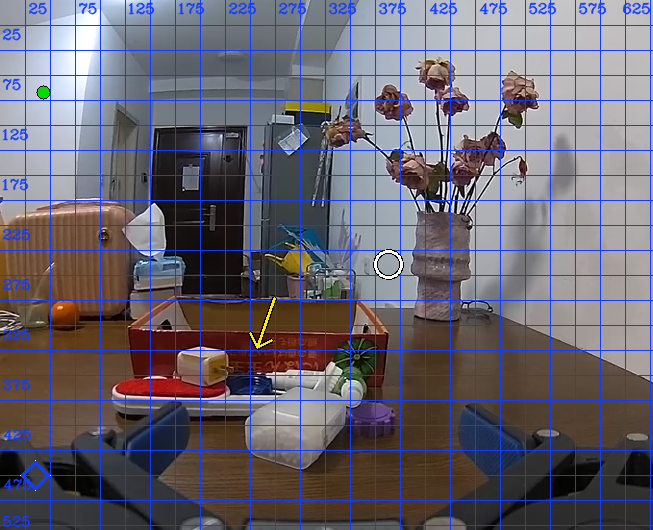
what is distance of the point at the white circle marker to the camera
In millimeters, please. 1940mm
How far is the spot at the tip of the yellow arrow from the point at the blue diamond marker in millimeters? 425mm
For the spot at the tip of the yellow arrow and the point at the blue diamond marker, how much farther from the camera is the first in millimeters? 420mm
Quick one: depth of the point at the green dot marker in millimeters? 2440mm
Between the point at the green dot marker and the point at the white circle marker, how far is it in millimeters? 2861mm
